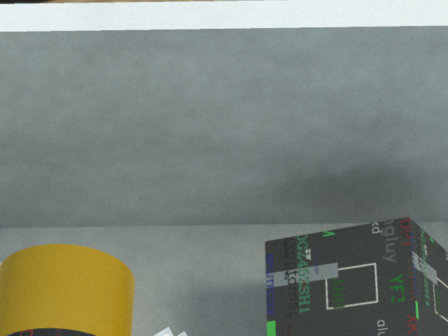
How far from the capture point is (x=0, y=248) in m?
0.693

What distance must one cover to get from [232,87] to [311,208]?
0.487ft

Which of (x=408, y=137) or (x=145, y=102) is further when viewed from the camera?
(x=408, y=137)

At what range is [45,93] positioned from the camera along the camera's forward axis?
54.6 centimetres

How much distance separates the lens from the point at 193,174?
2.070ft

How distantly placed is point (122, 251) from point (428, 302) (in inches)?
6.69

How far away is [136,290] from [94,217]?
1.68 inches

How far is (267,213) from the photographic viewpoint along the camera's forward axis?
2.238 ft

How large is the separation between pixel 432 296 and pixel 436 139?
7.2 cm

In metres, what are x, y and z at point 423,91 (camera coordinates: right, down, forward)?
(0.081, -0.031, 0.549)

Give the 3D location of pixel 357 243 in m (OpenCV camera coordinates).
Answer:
(0.060, 0.034, 0.608)

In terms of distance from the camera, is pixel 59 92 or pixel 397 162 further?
pixel 397 162

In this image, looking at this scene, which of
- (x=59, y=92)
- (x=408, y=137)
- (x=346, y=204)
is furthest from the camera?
(x=346, y=204)

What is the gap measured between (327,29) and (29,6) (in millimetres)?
111

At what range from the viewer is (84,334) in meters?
0.547

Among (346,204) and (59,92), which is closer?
(59,92)

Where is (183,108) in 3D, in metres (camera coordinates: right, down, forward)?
(-0.017, -0.025, 0.562)

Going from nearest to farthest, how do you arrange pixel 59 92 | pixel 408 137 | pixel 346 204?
pixel 59 92 < pixel 408 137 < pixel 346 204

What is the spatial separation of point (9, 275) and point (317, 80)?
0.507 feet

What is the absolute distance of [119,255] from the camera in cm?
69.1

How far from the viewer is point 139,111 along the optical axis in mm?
564

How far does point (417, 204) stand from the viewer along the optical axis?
2.204ft

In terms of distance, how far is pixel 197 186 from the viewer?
2.117 ft
